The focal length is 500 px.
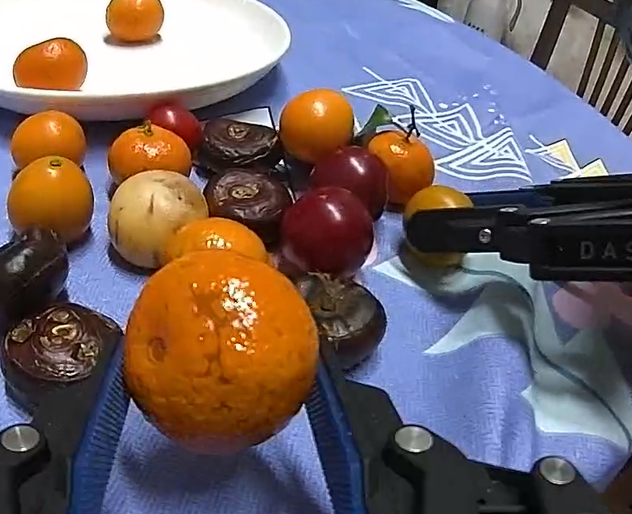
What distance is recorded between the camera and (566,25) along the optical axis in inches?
53.46

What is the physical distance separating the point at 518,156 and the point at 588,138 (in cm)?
12.9

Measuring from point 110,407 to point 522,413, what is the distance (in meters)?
0.129

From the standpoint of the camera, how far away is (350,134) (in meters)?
0.245

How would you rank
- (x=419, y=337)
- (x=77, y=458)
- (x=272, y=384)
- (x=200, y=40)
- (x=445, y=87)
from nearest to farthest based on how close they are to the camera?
(x=77, y=458), (x=272, y=384), (x=419, y=337), (x=200, y=40), (x=445, y=87)

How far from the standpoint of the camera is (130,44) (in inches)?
13.29

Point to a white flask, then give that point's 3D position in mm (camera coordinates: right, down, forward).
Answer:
[496, 2], at (618, -787, 1369)

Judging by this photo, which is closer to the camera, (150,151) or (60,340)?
(60,340)

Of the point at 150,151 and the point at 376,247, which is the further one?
the point at 376,247

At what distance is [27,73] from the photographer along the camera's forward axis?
22.7cm

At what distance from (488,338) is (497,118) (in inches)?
9.87

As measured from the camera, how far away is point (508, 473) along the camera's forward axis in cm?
7.8

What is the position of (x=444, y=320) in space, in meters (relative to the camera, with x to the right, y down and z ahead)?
(0.054, 0.026, 0.201)

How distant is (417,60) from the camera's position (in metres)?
0.443

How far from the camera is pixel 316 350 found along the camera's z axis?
10.5 cm

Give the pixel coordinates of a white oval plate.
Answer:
[224, 71]

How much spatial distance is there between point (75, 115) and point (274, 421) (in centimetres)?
20.9

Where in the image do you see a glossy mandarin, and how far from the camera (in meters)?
(220, 350), 0.090 meters

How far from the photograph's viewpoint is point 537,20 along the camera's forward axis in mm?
1421

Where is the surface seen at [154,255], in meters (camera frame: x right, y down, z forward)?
(-0.061, 0.000, 0.182)
